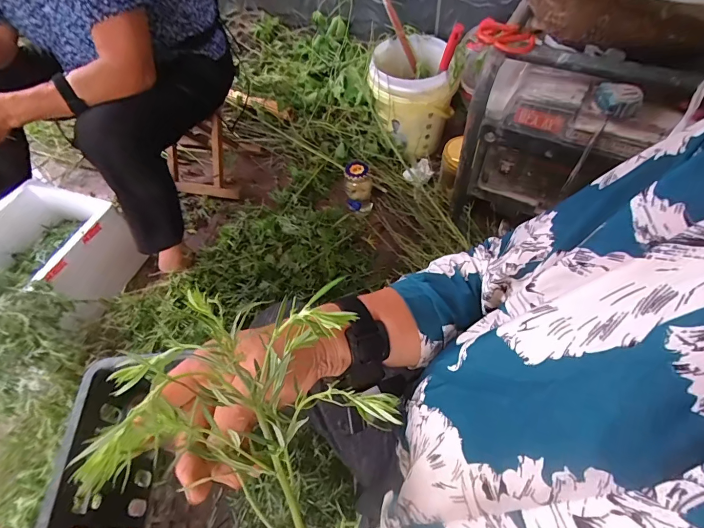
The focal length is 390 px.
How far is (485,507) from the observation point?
22.2cm

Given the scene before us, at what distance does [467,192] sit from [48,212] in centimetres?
110.5

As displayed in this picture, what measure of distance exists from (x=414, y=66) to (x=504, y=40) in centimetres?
56.0

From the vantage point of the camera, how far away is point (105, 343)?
91.7 cm

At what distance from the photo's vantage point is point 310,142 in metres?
1.292

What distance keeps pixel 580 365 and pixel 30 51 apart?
47.69 inches

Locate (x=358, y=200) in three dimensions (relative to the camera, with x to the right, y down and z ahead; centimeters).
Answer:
(2.0, -18.5, 115.5)

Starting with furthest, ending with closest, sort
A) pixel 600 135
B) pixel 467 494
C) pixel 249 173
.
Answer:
pixel 249 173, pixel 600 135, pixel 467 494

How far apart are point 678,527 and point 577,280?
0.127 meters

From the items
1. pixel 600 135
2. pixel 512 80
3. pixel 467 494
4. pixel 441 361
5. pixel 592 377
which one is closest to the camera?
pixel 592 377

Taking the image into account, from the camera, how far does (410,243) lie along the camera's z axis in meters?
1.024

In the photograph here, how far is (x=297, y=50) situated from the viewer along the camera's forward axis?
1341 mm

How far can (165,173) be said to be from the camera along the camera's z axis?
0.836 metres

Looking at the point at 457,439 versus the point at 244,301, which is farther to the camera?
the point at 244,301

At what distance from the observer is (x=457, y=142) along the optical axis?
1.100 meters

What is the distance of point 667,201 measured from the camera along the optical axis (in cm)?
19.7

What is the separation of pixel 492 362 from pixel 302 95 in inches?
48.06

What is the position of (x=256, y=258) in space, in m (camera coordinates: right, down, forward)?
(-0.245, -0.014, 1.014)

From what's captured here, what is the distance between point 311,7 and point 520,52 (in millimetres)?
894

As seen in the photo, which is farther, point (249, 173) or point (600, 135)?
point (249, 173)

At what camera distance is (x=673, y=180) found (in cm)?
19.6

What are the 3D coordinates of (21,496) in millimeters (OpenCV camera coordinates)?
(-620, 437, 749)

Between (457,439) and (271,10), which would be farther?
(271,10)
